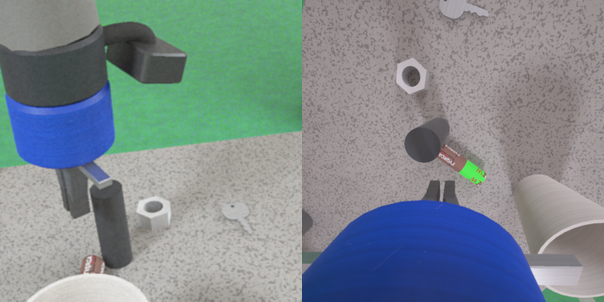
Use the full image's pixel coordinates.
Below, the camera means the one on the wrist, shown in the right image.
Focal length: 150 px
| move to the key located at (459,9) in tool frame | 1.4 cm right, 16.2 cm up, 7.9 cm forward |
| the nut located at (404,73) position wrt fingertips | 4.7 cm left, 10.2 cm up, 7.6 cm forward |
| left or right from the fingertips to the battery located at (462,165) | Right |
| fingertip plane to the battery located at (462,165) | 6.5 cm |
